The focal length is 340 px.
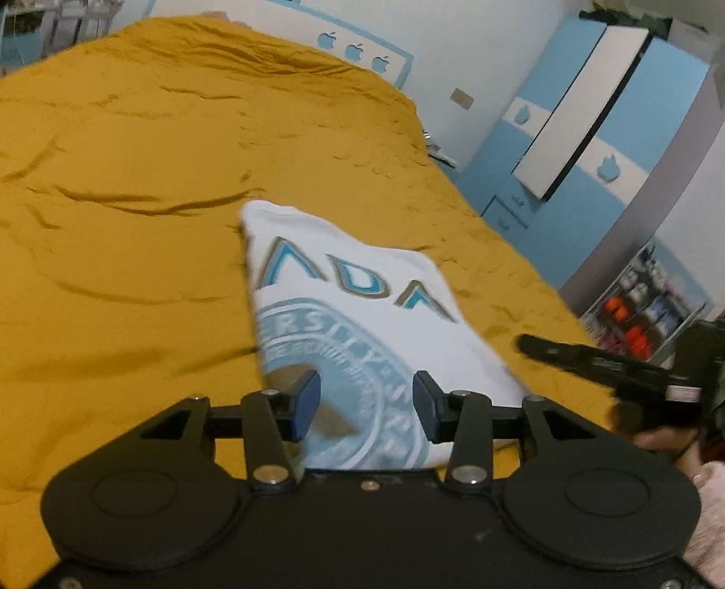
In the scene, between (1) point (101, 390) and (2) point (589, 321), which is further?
(2) point (589, 321)

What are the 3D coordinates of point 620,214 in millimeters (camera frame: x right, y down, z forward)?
(1198, -375, 1300)

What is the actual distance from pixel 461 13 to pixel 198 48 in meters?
1.479

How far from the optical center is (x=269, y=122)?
0.736 meters

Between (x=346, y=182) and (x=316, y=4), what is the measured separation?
1.406m

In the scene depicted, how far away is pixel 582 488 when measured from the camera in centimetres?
5.0

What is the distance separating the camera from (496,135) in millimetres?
2040

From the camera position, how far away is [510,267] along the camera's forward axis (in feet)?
2.347

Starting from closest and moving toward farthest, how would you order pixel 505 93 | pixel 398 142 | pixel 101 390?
pixel 101 390, pixel 398 142, pixel 505 93

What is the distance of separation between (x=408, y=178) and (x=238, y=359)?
751 millimetres

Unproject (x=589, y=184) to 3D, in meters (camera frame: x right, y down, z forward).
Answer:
(1.118, -0.559, 1.441)

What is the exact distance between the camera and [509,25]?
152.5 cm

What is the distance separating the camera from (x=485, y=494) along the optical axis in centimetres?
5.4

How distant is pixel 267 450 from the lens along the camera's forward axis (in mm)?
66

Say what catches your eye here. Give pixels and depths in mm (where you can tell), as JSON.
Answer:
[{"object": "mustard bedspread", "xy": [127, 235], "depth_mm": 275}, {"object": "small white shirt", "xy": [363, 308]}, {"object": "wardrobe", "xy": [603, 136], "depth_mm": 1349}]

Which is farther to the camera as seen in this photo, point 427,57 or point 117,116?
point 427,57

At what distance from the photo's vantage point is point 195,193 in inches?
15.10

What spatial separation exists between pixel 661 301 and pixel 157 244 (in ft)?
6.633
